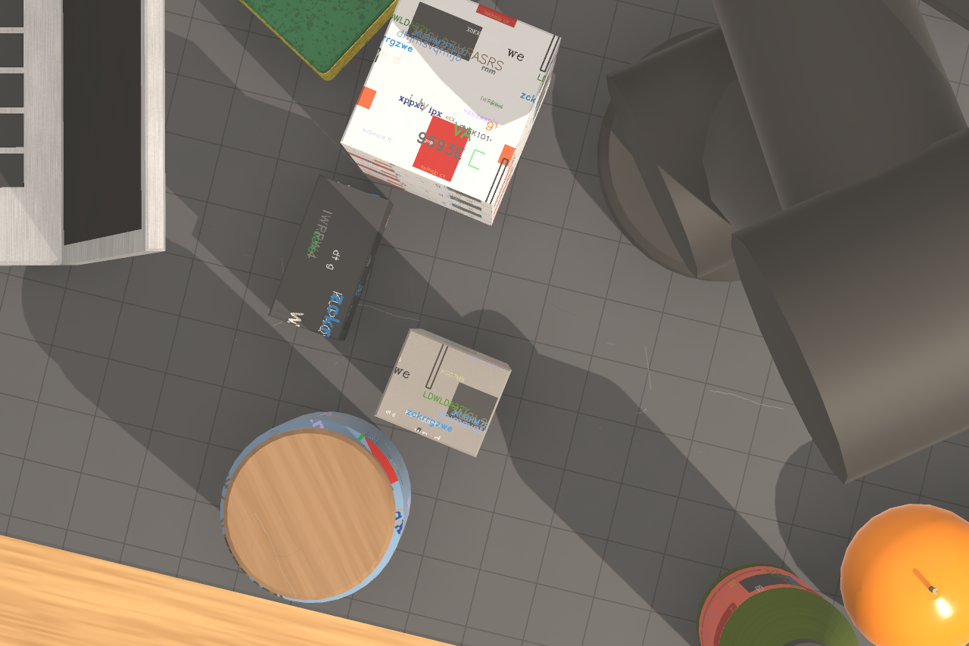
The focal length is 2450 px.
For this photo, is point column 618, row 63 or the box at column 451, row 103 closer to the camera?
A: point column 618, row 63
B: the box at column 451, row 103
B
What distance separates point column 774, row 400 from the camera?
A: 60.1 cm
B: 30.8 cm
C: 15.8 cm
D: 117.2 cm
D
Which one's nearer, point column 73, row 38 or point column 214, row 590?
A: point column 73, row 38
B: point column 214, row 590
A
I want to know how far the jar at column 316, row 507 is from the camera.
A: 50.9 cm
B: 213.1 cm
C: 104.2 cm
C
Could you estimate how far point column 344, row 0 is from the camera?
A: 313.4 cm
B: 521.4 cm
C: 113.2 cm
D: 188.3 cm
C
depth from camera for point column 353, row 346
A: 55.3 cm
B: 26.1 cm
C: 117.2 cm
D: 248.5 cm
C
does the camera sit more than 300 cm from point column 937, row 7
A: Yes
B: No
B
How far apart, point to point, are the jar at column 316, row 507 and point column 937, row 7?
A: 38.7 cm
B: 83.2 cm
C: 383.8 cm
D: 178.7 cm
A
